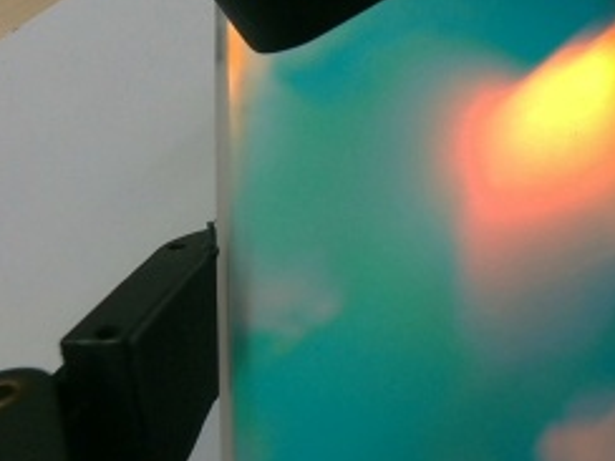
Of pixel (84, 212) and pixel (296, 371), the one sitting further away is pixel (84, 212).
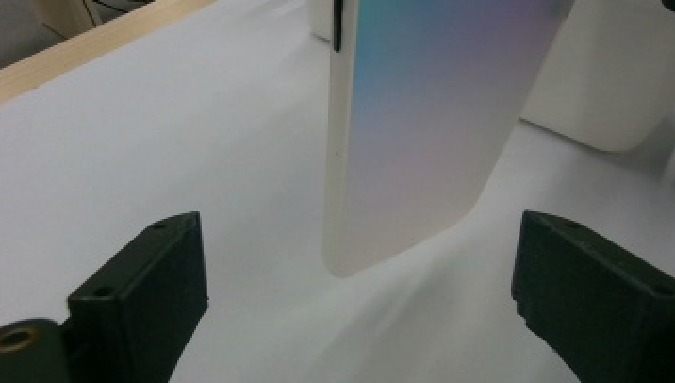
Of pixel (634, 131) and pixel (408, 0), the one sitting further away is pixel (634, 131).
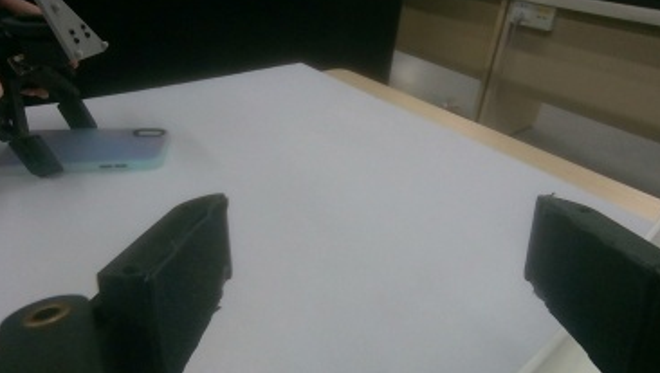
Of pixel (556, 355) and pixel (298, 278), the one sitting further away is pixel (298, 278).
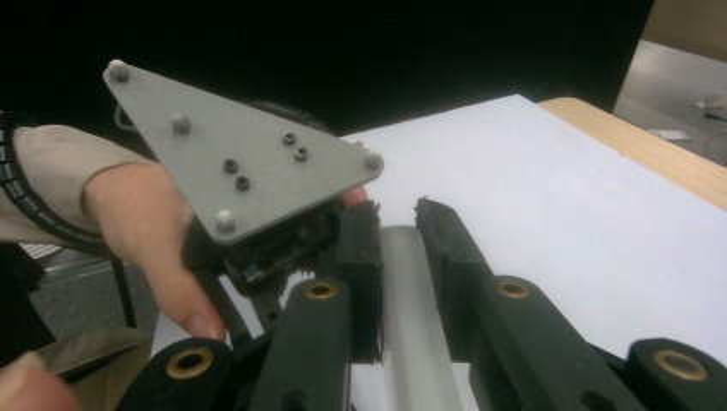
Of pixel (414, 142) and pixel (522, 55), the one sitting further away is pixel (522, 55).
